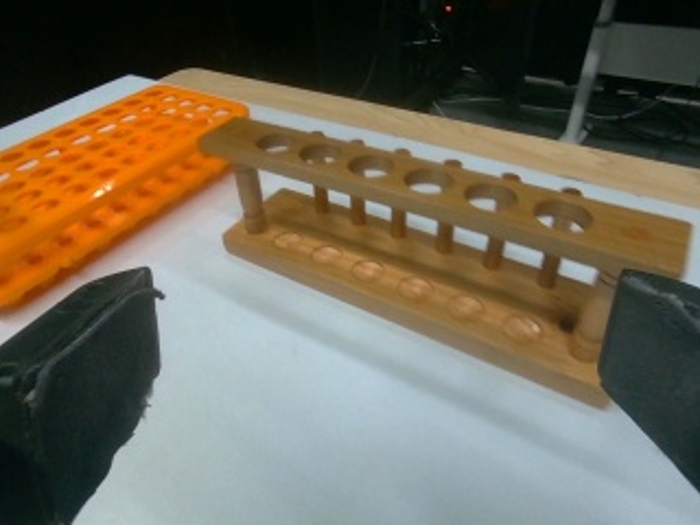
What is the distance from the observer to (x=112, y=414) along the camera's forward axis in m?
0.070

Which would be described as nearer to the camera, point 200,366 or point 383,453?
point 383,453

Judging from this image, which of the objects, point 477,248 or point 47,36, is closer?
point 477,248

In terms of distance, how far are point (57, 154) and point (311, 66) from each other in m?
1.308

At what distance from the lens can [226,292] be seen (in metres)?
0.295

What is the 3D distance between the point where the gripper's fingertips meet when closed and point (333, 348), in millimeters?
152

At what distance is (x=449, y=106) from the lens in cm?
199.5

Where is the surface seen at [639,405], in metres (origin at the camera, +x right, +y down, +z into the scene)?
(0.047, 0.024, 0.080)

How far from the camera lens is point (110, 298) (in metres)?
0.071

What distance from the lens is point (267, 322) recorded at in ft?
0.902

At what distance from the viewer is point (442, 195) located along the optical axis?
21.4 cm

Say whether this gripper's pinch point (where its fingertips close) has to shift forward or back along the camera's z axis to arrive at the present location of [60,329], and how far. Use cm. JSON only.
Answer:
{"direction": "back", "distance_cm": 4.9}

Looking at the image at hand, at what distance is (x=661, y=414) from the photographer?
7.6 cm

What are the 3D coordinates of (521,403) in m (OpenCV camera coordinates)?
(0.081, 0.067, 0.229)

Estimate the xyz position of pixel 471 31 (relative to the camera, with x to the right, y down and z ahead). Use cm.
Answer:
(50.5, -96.3, 199.7)

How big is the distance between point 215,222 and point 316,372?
6.33 inches

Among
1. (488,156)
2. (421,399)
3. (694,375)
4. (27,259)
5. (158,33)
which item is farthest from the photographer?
(158,33)

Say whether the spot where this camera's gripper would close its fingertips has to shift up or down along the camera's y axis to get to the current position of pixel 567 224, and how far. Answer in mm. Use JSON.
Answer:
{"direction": "up", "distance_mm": 23}

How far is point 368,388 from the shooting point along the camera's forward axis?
0.783 feet

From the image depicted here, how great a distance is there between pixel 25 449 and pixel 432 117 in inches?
20.03

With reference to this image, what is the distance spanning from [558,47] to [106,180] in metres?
2.134

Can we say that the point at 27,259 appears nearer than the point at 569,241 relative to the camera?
No

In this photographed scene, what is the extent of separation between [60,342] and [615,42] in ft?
5.770

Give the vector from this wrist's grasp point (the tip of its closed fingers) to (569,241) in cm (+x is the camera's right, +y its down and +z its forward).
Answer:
(8.1, -1.4, 7.4)

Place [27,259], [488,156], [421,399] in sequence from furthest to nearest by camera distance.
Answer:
[488,156] → [27,259] → [421,399]

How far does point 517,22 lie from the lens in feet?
5.124

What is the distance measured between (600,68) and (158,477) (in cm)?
173.2
